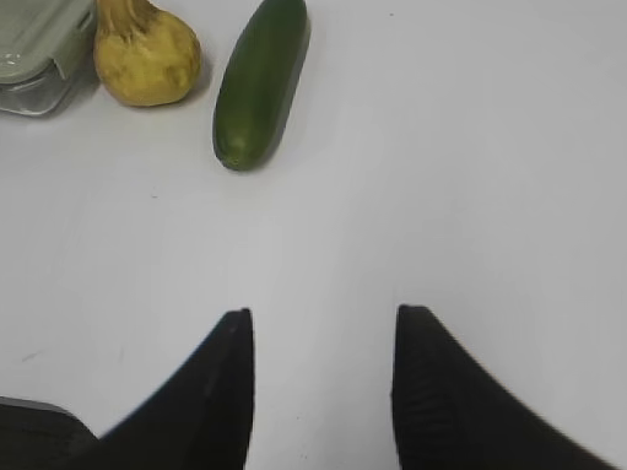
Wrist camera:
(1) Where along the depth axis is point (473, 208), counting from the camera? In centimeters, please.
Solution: Roughly 39.8 cm from the viewpoint.
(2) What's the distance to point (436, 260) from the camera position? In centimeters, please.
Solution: Depth: 37.7 cm.
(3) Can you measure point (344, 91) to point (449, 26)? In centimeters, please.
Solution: Best guess: 11.7 cm.
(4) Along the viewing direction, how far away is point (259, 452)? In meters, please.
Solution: The camera is 0.319 m from point (259, 452).
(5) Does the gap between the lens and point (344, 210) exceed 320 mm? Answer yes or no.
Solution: Yes
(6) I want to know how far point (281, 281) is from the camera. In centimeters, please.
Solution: Maybe 37.3 cm.
